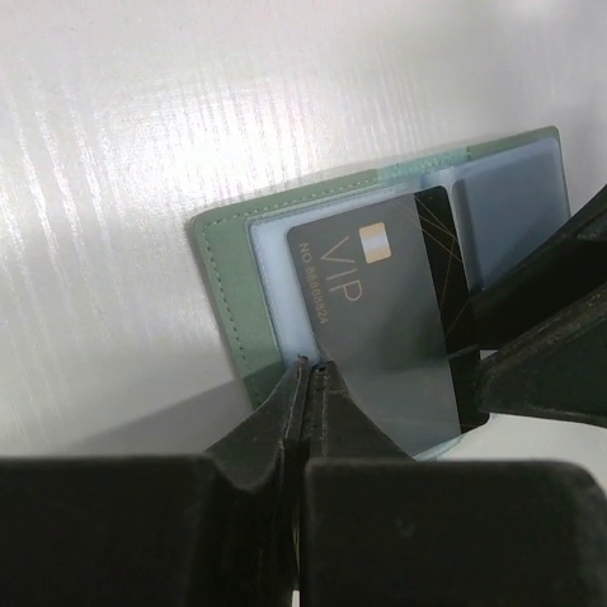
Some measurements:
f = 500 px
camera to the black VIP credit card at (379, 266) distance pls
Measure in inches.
6
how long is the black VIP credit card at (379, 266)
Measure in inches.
3
